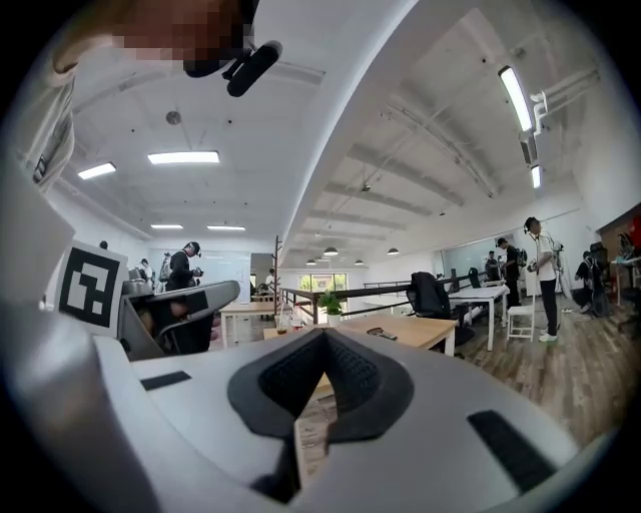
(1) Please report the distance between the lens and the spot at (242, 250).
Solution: 550.0 cm
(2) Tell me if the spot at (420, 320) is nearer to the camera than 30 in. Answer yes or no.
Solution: no
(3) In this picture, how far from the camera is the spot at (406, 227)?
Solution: 673.8 cm
